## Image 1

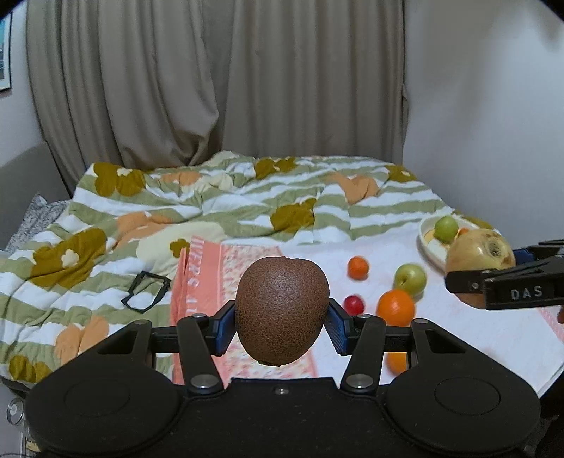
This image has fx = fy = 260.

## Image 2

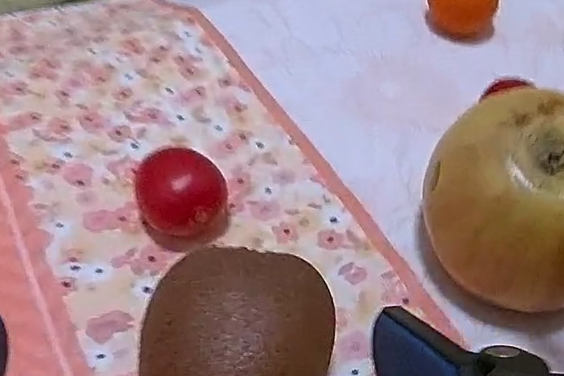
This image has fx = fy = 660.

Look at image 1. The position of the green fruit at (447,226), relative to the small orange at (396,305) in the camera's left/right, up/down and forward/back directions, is 186 mm right, 120 mm up and 141 mm forward.
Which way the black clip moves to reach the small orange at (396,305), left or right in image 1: right.
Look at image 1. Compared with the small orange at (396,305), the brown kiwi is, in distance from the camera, closer.
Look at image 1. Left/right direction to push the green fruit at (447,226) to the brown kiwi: left.
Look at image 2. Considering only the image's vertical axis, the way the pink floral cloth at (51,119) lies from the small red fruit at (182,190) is up.
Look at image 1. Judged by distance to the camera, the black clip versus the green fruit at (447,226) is farther.
